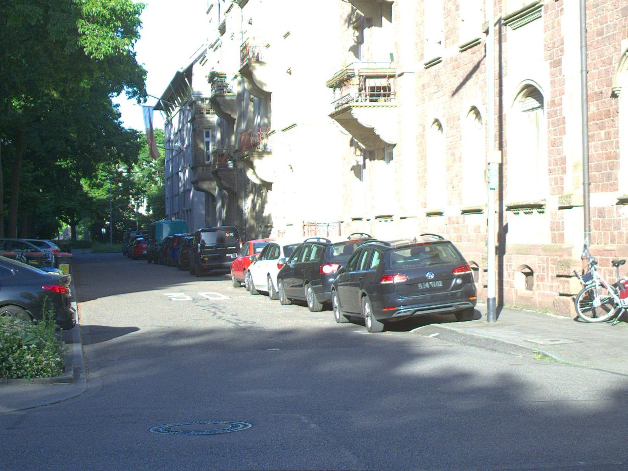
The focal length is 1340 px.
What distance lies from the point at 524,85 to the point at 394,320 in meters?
5.72

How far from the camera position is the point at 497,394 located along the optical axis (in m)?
12.1

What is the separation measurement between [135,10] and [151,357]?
1870 cm

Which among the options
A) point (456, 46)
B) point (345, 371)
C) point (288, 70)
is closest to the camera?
point (345, 371)

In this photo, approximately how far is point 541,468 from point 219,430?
2792mm

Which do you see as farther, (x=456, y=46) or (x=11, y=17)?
(x=11, y=17)

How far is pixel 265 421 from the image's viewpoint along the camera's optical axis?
10.4 meters

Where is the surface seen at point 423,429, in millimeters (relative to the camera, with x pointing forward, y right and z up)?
(9818, 799, -1406)

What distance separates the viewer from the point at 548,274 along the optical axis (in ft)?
76.2

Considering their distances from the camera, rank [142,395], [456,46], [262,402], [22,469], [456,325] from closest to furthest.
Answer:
[22,469], [262,402], [142,395], [456,325], [456,46]

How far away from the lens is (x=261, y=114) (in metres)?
61.8

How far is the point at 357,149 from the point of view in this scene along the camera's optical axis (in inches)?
1589

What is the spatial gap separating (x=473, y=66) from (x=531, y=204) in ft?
17.3

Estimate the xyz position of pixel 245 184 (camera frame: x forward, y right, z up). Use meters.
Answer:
(64.22, -3.27, 2.44)

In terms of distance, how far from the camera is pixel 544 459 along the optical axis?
8.34m

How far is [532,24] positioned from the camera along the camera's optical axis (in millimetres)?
24209

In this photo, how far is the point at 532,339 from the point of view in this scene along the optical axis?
1786cm

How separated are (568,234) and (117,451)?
14.6 meters

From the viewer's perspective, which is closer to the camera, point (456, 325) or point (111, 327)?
point (456, 325)

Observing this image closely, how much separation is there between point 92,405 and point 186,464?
4.22 m

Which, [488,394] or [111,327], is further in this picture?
[111,327]

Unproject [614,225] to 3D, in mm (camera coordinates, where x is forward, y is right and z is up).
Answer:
(21176, 4725, 151)

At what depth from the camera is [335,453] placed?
28.6ft
